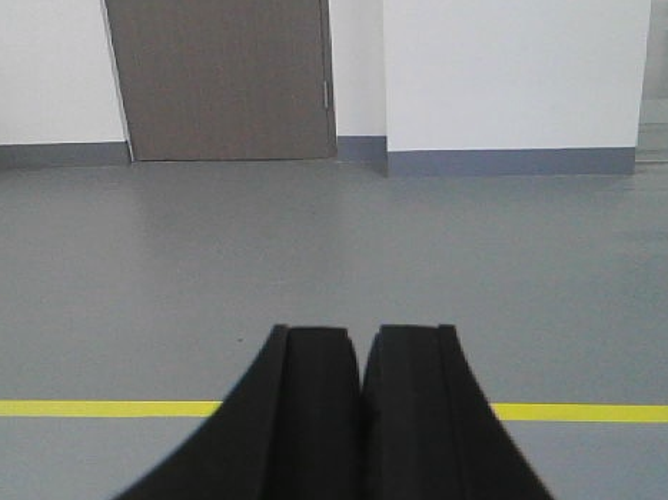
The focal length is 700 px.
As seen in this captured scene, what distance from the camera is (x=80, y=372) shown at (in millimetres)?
1733

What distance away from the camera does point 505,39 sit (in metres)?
2.518

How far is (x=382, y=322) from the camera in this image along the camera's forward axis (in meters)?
1.778

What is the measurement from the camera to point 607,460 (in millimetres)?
1343

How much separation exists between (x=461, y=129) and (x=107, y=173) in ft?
4.955

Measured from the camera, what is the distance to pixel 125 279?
215.3cm

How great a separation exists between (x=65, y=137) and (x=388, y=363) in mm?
3286

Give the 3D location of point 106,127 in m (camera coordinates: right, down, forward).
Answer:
(-0.983, -0.531, 3.094)

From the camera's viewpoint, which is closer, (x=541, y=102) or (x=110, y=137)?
(x=541, y=102)

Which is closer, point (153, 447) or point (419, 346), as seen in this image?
point (419, 346)

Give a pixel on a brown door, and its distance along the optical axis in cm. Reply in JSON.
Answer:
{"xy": [210, 20], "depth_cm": 284.2}

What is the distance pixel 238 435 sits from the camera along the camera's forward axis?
0.097 meters

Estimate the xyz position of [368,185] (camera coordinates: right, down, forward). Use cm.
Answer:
(13.3, -25.2, 273.1)

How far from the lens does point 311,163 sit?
301.4cm

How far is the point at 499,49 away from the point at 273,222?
1.040m

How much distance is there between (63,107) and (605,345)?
2.428 meters

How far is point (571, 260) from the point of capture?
2.061 m

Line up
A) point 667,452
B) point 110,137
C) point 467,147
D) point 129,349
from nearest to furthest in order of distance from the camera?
point 667,452, point 129,349, point 467,147, point 110,137

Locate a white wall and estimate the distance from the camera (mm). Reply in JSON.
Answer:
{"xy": [519, 10], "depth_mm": 2469}
